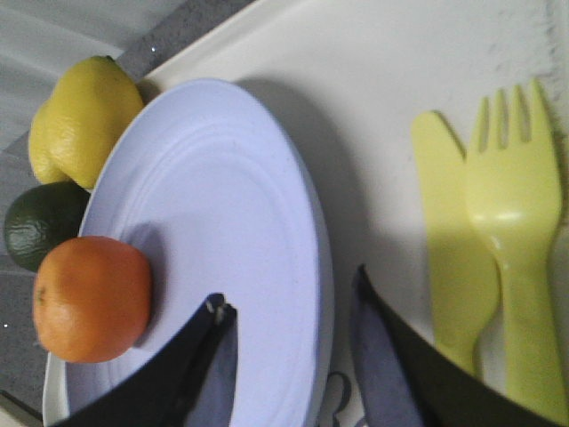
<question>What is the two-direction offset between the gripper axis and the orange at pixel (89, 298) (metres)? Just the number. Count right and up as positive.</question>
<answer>(-0.104, -0.057)</answer>
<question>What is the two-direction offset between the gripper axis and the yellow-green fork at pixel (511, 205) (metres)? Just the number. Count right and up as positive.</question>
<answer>(+0.065, +0.024)</answer>
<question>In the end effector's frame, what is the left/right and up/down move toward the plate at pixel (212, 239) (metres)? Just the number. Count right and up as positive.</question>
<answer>(-0.042, -0.034)</answer>
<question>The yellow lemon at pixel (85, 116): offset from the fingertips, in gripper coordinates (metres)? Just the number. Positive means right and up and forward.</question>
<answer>(-0.131, +0.024, +0.187)</answer>
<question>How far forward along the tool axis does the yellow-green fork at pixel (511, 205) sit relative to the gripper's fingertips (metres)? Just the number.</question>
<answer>0.024</answer>
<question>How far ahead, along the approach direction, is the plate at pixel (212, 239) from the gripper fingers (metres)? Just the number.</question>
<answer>0.124</answer>
